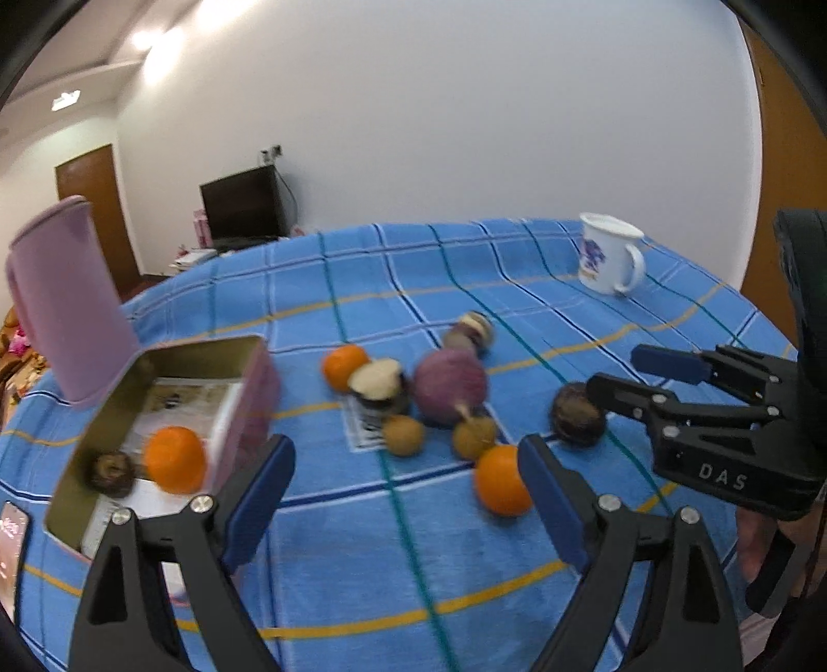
Q1. If the photo were read like a map with north at the top, which of the purple fruit seen at (449, 381) or the orange seen at (501, 488) would be further south?
A) the orange B) the purple fruit
A1. A

Q2. Would a hand coming straight in from the right edge of the frame pass the dark brown fruit seen at (578, 421)'s horizontal position before reaching the purple fruit seen at (449, 381)'s?
A) no B) yes
A2. B

Q3. If the image is turned a quarter turn clockwise, does the purple fruit seen at (449, 381) end up higher or lower than the dark brown fruit seen at (578, 421)?
A) higher B) lower
A3. A

